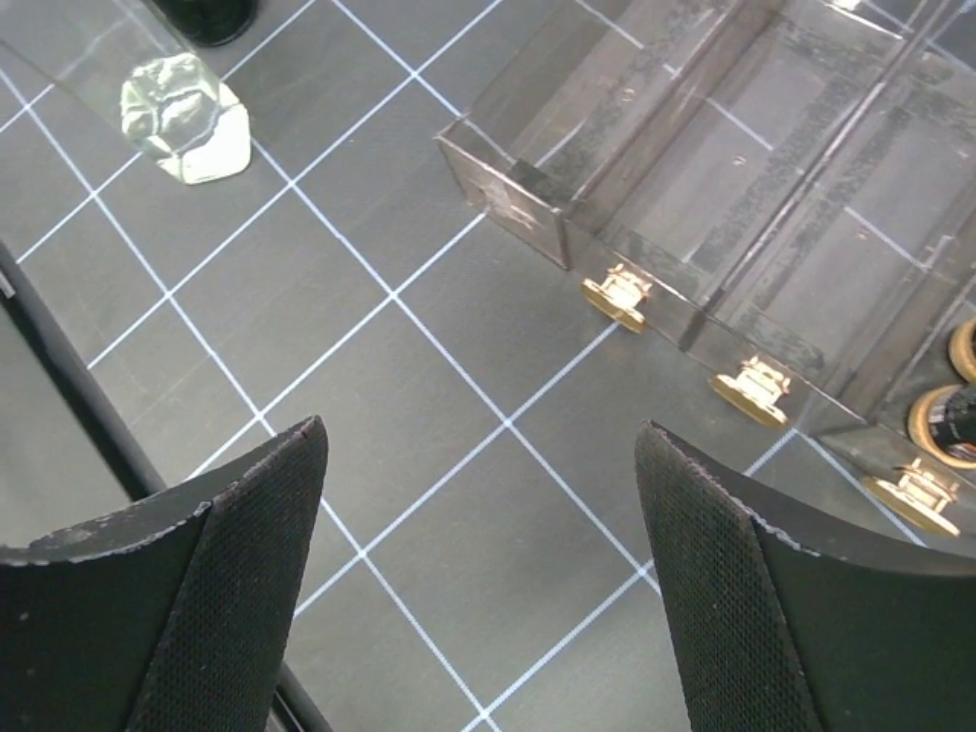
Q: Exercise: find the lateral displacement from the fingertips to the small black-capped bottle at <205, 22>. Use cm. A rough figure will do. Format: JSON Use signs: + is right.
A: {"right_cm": -19}
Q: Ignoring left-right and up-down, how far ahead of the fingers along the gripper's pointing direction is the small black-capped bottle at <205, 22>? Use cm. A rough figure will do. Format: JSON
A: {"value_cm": 36}
